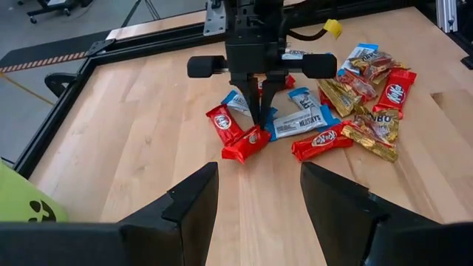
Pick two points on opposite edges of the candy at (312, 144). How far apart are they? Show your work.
Real size ~ 6.8 cm
Opposite edges: (292, 152), (342, 135)
Size in the image = sqrt((342 - 292)**2 + (152 - 135)**2) = 53 px
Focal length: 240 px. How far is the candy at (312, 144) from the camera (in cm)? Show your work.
Depth = focal length * real size / size in the image = 240 * 6.8 / 53 = 30.8 cm
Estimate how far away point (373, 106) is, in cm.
34.3
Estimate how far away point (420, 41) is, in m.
0.41
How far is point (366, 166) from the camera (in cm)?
29.1
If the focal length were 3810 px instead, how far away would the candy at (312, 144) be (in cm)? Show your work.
Depth = focal length * real size / size in the image = 3810 * 6.8 / 53 = 488.8 cm
